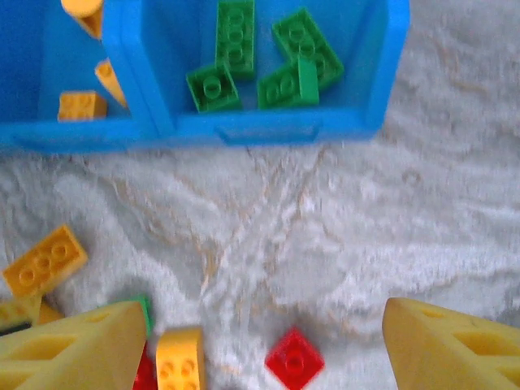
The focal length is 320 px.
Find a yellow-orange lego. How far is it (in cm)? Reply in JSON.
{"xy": [58, 256], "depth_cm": 25.3}
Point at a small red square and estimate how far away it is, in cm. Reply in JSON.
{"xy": [293, 361], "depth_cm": 22.7}
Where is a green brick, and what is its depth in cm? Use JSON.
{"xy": [298, 36], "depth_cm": 26.0}
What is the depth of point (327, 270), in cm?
25.3
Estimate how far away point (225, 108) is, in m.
0.236
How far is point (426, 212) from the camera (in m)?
0.253
